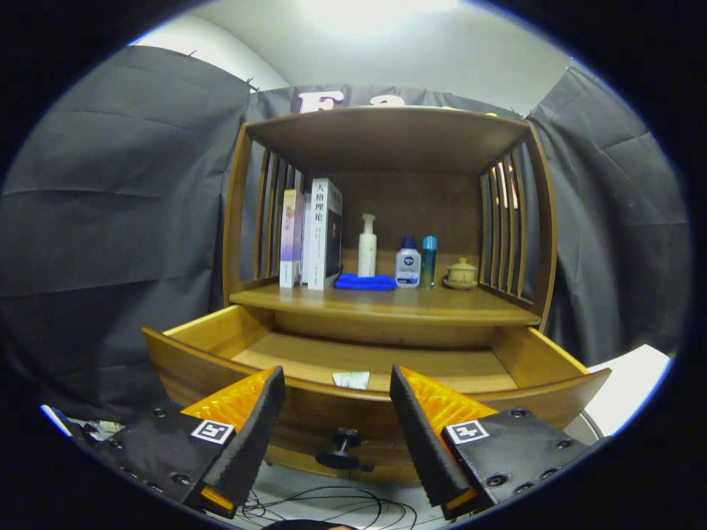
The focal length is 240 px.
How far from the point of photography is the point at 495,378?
31.0 centimetres

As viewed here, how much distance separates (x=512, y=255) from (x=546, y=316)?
0.184 m

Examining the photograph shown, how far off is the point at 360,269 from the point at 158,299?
74.0cm

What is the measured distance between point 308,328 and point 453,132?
571 mm

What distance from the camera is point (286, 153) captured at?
53.7 centimetres

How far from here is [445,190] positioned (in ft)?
2.133

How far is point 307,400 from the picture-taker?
0.157m

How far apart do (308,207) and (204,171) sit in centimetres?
72.7

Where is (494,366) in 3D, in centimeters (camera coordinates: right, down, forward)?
(26.2, 20.9, 35.1)

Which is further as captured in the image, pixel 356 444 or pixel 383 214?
pixel 383 214

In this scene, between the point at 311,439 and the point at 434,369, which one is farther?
the point at 434,369

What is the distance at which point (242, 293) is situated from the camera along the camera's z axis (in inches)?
16.35

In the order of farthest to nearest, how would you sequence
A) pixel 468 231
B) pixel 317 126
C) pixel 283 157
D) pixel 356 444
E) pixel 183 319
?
pixel 183 319
pixel 468 231
pixel 283 157
pixel 317 126
pixel 356 444

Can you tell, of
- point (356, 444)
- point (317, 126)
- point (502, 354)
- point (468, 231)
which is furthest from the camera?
point (468, 231)

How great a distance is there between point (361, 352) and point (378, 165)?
55.4 cm

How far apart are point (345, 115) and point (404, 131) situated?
13.0 cm

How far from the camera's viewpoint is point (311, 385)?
0.160 meters

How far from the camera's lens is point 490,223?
1.939 ft

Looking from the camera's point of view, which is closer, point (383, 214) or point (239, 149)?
point (239, 149)

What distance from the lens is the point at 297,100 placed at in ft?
3.915

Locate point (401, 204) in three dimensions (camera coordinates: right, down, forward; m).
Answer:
(0.139, -0.203, 0.675)

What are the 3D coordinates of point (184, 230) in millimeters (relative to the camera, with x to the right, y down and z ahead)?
(-672, -166, 786)

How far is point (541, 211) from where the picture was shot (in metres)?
0.302
